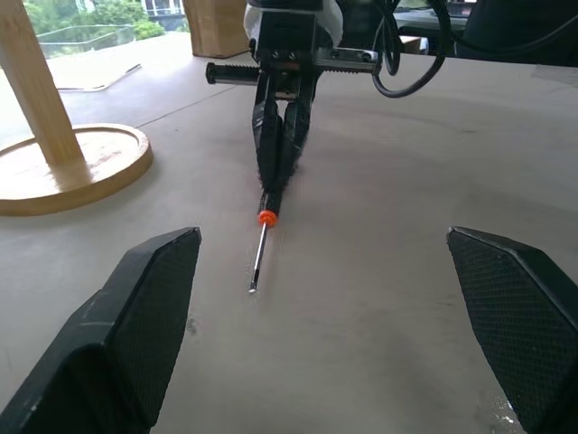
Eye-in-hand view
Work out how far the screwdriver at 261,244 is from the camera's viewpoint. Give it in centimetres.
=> ~18.1 cm
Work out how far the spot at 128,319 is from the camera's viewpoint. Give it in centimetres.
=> ~6.2 cm
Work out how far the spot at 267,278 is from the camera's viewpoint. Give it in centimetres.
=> ~16.6 cm
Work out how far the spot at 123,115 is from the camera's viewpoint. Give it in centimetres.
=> ~36.8 cm
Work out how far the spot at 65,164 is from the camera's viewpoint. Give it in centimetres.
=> ~25.6 cm
